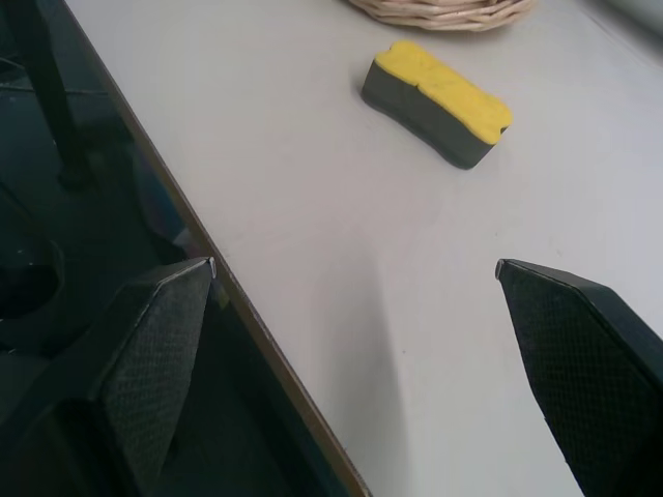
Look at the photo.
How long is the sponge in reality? around 72 mm
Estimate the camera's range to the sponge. around 199 mm
